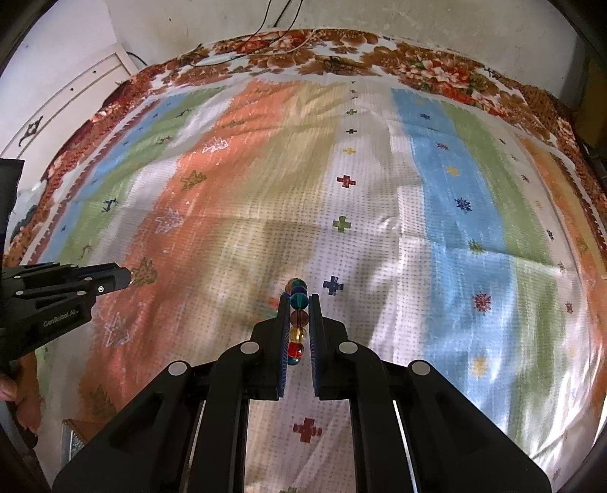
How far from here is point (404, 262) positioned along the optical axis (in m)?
0.188

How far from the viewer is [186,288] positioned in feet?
0.622

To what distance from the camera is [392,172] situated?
0.243m

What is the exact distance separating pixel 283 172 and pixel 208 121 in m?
0.228

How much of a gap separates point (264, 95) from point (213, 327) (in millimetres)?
418

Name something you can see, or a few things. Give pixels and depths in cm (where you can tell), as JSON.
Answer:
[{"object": "white cabinet", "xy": [68, 99]}, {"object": "floral cover", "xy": [341, 49], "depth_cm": 50.5}, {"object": "multicoloured bead bracelet", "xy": [298, 319]}]

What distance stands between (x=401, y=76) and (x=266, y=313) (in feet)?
2.031

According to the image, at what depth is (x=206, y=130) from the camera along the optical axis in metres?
0.333

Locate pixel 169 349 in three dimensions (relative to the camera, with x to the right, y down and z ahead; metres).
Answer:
(-0.112, 0.085, 0.159)

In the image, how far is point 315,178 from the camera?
24.5 centimetres

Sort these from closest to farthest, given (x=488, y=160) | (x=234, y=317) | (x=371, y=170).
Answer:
1. (x=234, y=317)
2. (x=371, y=170)
3. (x=488, y=160)

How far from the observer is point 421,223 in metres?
0.205

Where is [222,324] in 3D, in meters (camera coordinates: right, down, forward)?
(-0.064, 0.060, 0.172)

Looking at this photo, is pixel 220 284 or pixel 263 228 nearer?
pixel 220 284

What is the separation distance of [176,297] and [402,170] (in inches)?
10.71

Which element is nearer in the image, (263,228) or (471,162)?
(263,228)

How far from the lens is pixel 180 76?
555 mm

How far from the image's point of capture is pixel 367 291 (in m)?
0.179
